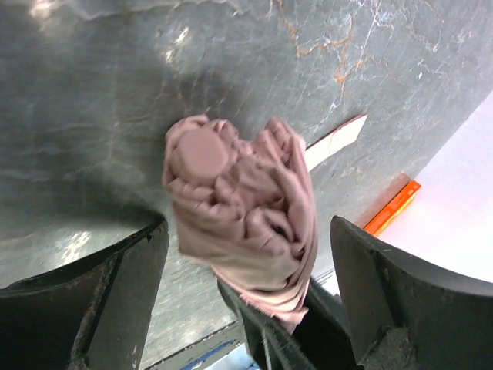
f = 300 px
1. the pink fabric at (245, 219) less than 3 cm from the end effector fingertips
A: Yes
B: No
B
